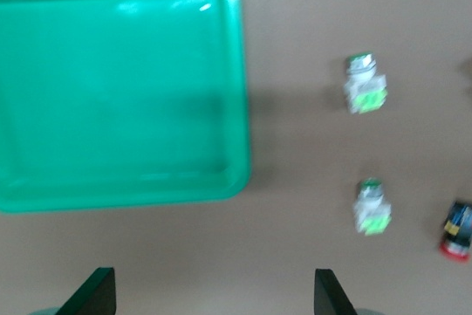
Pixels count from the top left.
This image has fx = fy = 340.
Operator: After a 100mm push forward along its pointing axis, is the end effector still shy of the green tray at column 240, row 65? (Y/N)
Robot: Y
Operator: which way to nudge the arm for the green tray, left or right
Robot: Pretty sure it's right.
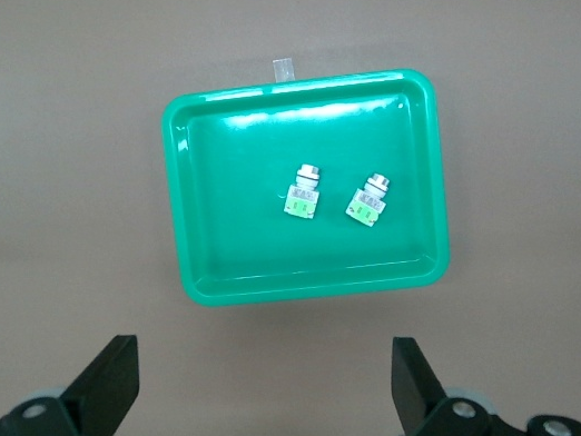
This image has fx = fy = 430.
Operator: After a 200mm push forward along its pointing axis, is the end effector still shy of the green tray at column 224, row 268? (Y/N)
Robot: Y
Operator: which way to nudge the arm for the green tray, left or right
Robot: Pretty sure it's left.
